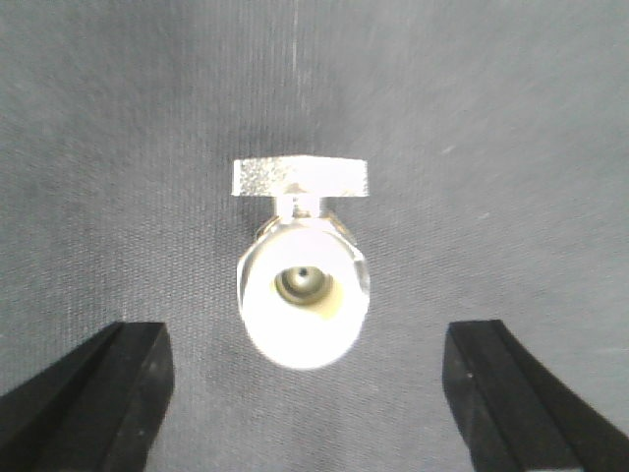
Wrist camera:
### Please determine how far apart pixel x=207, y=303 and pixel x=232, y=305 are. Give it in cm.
1.1 centimetres.

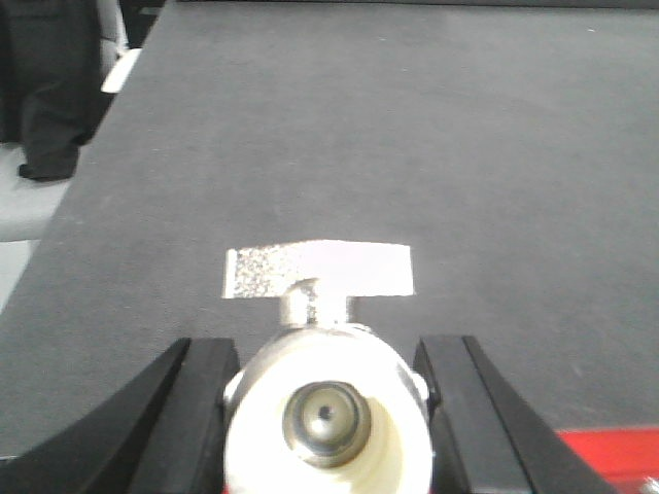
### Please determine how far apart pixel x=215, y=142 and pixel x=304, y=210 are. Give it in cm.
16.1 centimetres.

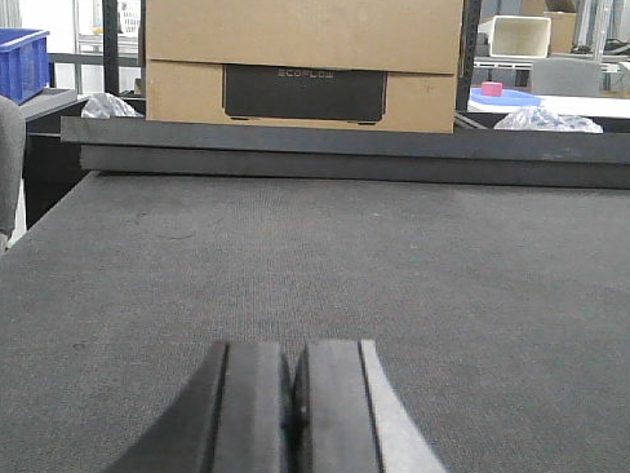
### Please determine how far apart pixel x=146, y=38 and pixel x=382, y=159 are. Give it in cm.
38.2 centimetres.

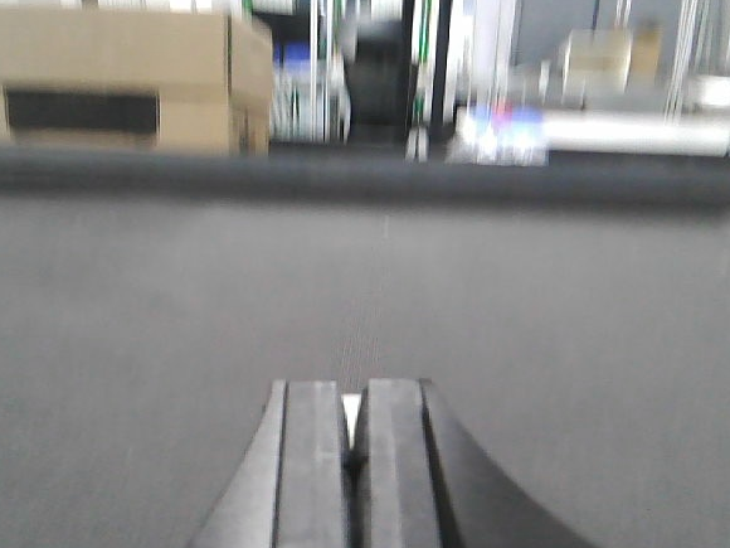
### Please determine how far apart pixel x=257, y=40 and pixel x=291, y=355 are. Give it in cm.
71.9 centimetres.

